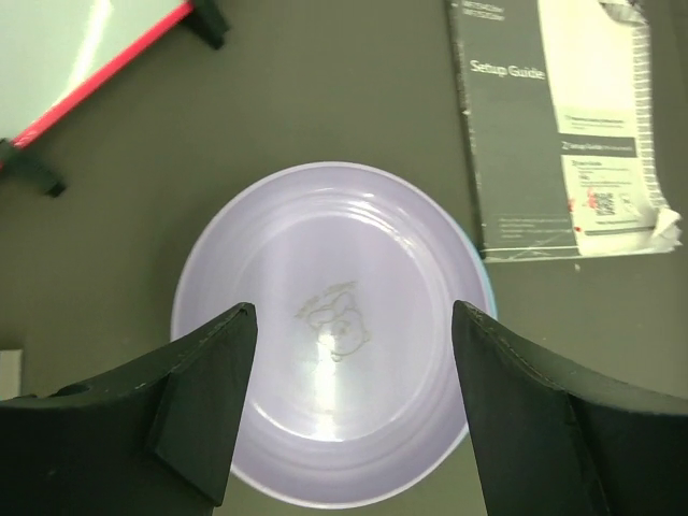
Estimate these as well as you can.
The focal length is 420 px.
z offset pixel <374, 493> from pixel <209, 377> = 13.9cm
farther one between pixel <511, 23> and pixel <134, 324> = pixel <511, 23>
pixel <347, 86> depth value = 31.2cm
